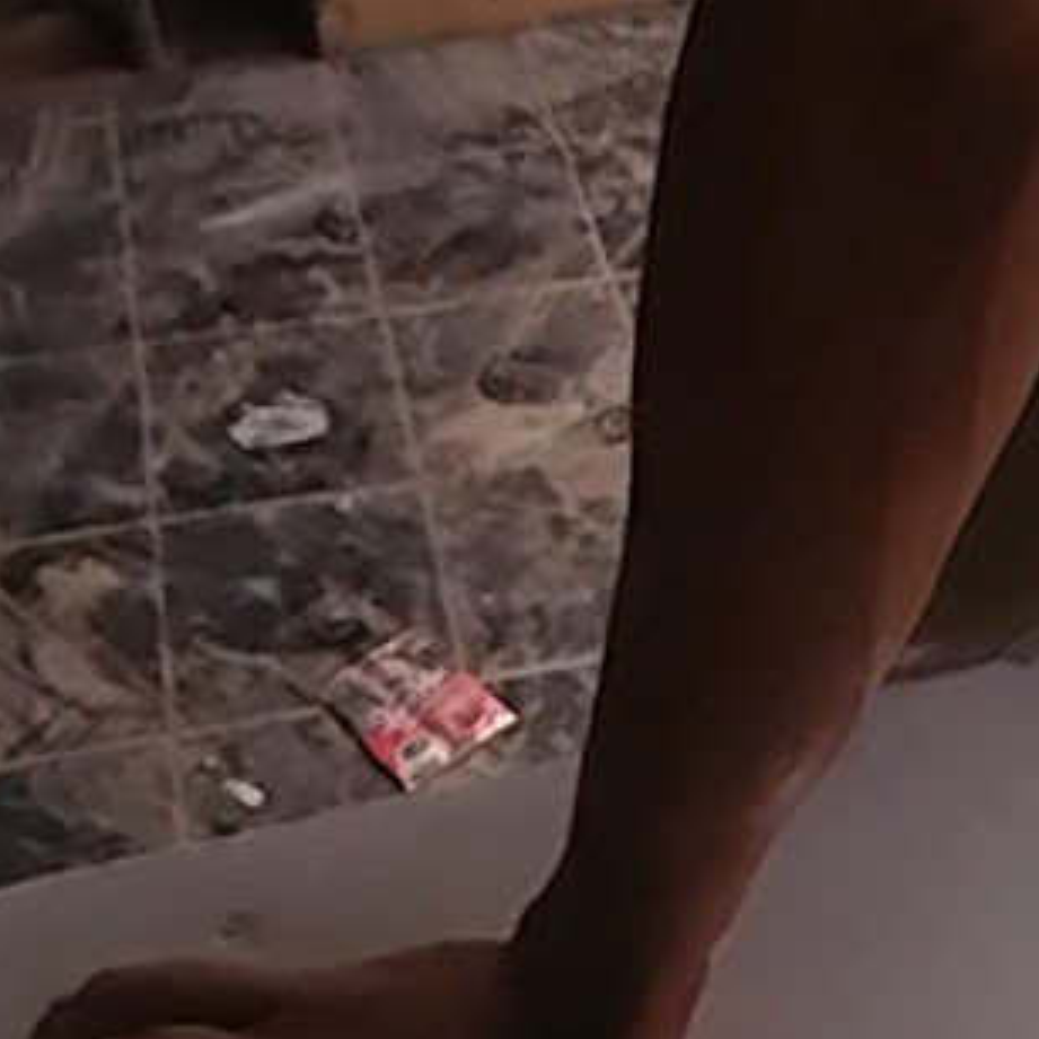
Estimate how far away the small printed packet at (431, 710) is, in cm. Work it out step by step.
Endpoints: (370, 648), (462, 759)
Real span ~ 9.8 cm
Apparent span = sqrt((462 - 370)**2 + (759 - 648)**2) = 144 px
Focal length ~ 1920 px
Distance from the camera = focal length * real span / apparent span = 1920 * 9.8 / 144 = 130.7 cm
